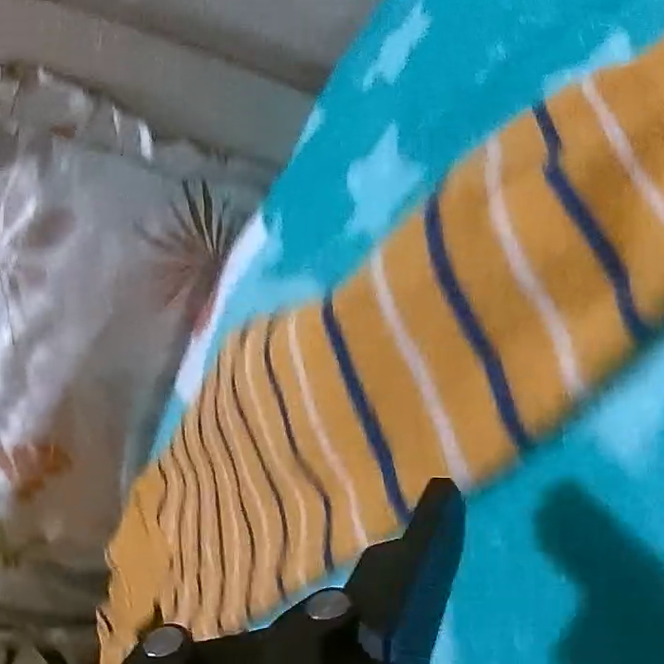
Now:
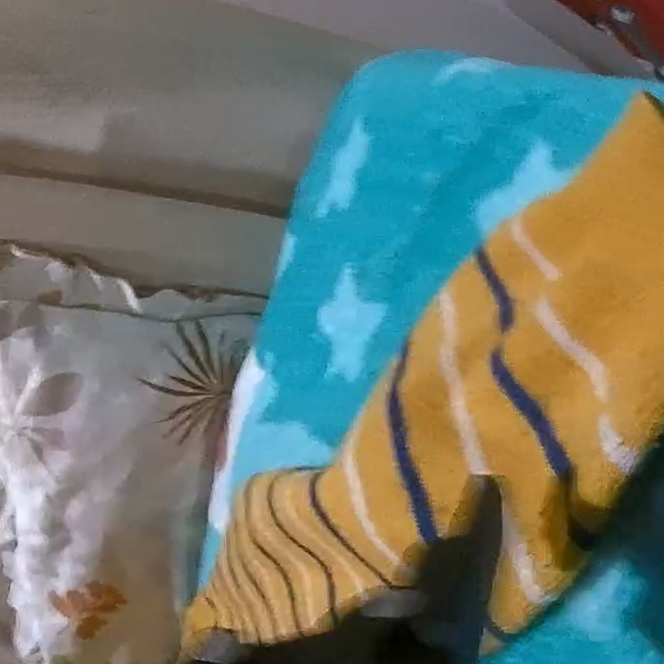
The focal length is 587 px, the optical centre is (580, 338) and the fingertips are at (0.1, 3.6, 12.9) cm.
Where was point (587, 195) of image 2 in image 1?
[662, 66]
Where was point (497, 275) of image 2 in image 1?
[555, 127]
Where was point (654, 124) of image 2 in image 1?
out of view
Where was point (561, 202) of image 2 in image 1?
[635, 69]
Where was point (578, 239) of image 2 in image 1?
[648, 100]
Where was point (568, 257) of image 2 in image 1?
[635, 114]
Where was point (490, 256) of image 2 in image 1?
[550, 111]
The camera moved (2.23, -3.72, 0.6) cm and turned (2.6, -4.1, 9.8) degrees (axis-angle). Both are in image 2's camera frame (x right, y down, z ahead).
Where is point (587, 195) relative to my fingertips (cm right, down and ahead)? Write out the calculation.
In image 1: (662, 66)
Lens distortion: too large to triangulate
Estimated depth ≈ 14.4 cm
Right of the camera = (x - centre x) × depth / focal length = (587 - 580) × 14.4 / 587 = 0.2 cm
Down from the camera = (y - centre y) × depth / focal length = (195 - 338) × 14.4 / 587 = -3.5 cm
Offset = (right, down, depth) - fingertips = (0.2, -3.5, 14.4) - (0.1, 3.6, 12.9) = (0.1, -7.1, 1.5) cm
Would the fingertips close on that exact spot? no
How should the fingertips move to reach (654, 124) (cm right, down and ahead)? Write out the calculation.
In image 1: out of view, so can't triangulate
Estimated depth ≈ 13.6 cm
Right of the camera ≈ 1.8 cm
Down from the camera ≈ -5.2 cm
Offset = (right, down, depth) - fingertips = (1.8, -5.2, 13.6) - (0.1, 3.6, 12.9) = (1.7, -8.8, 0.7) cm
Would the fingertips close on that exact spot? no
